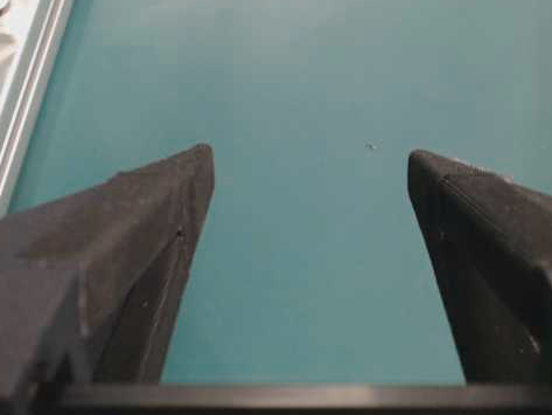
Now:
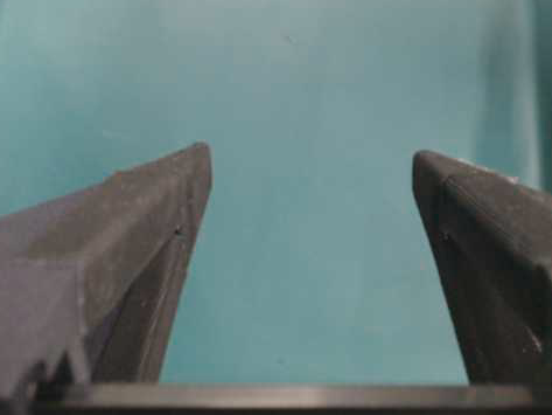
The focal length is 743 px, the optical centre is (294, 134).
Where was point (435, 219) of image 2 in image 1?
on the gripper
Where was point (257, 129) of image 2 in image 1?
[333, 243]
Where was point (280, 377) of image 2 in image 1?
out of view
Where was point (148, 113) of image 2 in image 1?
[214, 219]
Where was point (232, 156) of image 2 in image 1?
[305, 272]
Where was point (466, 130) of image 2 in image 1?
out of view
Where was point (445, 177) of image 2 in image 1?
on the gripper
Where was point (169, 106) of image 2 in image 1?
[237, 212]
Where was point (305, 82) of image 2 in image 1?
[387, 192]
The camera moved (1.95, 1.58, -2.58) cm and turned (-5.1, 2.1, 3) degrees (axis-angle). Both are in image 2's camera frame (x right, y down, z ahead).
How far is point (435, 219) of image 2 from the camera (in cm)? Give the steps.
Match in image 1: it moves with the camera, so can't triangulate
Depth by eye ≈ 14.6 cm
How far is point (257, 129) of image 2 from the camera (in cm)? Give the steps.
Match in image 1: (333, 243)
Lens distortion: small
Without the rotation = (333, 243) rotated by (5.1, -2.1, -3) degrees = (309, 175)
Disparity in x = 309 − 257 = 52 px
Pixels from centre = 309 − 294 = 15 px
Depth = (focal length × move right − pixels from centre × move ahead) ÷ disparity = (743 × 1.95 − 15 × (-2.58)) ÷ 52 = (1448.85 − (-38.7)) ÷ 52 = 1487.55 ÷ 52 = 28.6 cm
